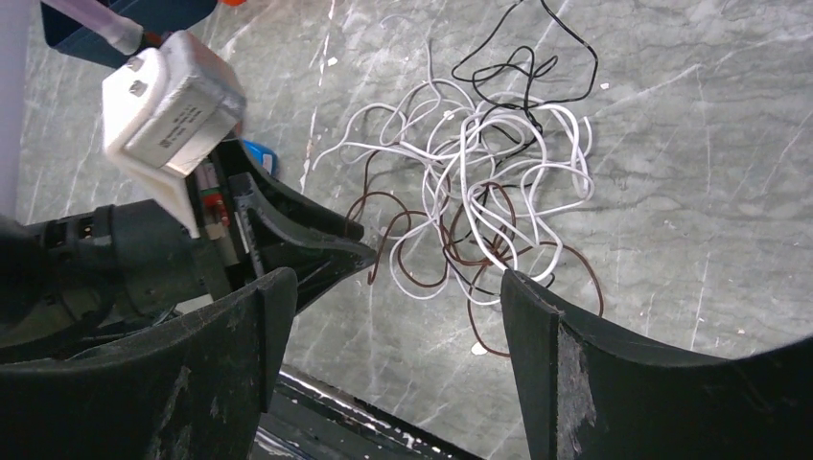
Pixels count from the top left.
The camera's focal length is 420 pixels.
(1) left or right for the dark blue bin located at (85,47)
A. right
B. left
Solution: B. left
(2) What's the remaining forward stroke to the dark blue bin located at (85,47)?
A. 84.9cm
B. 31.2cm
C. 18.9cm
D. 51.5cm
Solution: B. 31.2cm
